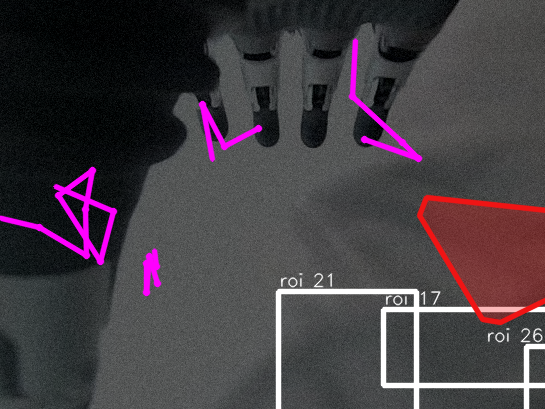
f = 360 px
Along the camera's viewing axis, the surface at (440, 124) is 12.3 inches out.
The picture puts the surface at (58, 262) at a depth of 2.6 inches.
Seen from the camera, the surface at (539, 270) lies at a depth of 10.4 inches.
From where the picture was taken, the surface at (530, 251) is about 10.6 inches away.
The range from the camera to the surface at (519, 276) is 10.5 inches.
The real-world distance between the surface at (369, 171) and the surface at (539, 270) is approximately 5.5 inches.
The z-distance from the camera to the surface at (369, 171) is 12.3 inches.
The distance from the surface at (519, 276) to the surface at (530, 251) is 0.8 inches.
